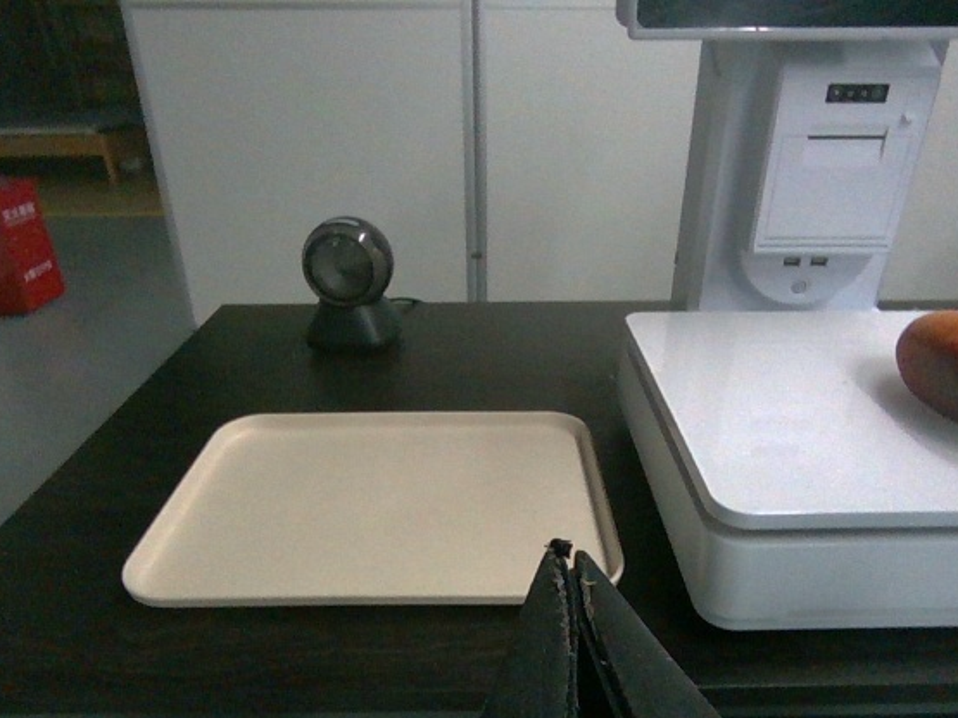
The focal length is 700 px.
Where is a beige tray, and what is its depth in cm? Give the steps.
Location: (428, 508)
Endpoints: (162, 510), (607, 507)
Span in pixels = sqrt((607 - 162)**2 + (510 - 507)**2) = 445 px
Physical span ~ 30.0 cm
Distance from the camera = focal length * physical span / span in pixels = 700 * 30.0 / 445 = 47.2 cm
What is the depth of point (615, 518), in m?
0.471
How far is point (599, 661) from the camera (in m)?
0.076
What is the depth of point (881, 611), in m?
0.354
